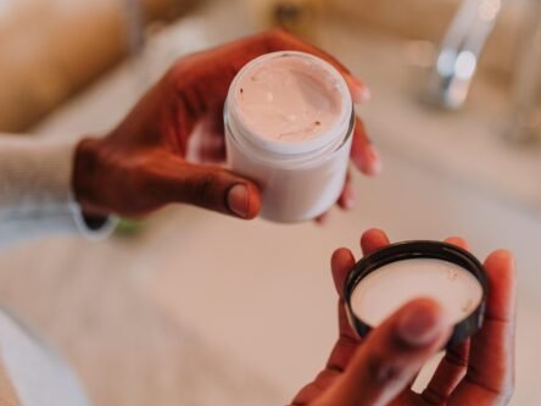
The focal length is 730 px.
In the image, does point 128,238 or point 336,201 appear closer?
point 336,201

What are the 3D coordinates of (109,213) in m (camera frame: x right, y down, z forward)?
(-0.14, 0.01, 0.65)

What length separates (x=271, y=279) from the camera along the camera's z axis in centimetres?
81

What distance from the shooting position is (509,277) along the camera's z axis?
406mm

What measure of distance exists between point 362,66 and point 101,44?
39 centimetres

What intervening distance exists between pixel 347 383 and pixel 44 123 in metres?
0.74

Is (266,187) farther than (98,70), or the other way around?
(98,70)

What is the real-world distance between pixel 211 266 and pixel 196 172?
349mm

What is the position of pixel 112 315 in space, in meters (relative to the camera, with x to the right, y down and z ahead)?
(-0.16, 0.12, 0.77)

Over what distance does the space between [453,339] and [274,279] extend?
45 centimetres

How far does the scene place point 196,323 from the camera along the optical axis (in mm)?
783

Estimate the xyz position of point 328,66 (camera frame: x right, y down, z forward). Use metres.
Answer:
(0.04, -0.08, 0.45)

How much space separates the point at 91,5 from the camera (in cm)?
102

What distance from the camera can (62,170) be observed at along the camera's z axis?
25.1 inches

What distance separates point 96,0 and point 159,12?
11cm

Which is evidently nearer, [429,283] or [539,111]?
[429,283]

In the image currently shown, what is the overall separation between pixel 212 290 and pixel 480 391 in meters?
0.44

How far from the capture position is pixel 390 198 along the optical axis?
0.77 m

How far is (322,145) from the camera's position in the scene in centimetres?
43

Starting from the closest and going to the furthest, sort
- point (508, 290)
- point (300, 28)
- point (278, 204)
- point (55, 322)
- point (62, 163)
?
point (508, 290) < point (278, 204) < point (62, 163) < point (55, 322) < point (300, 28)

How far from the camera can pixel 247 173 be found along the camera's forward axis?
464 mm

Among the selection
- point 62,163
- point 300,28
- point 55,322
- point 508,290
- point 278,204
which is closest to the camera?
point 508,290

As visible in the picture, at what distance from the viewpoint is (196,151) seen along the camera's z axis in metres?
0.59
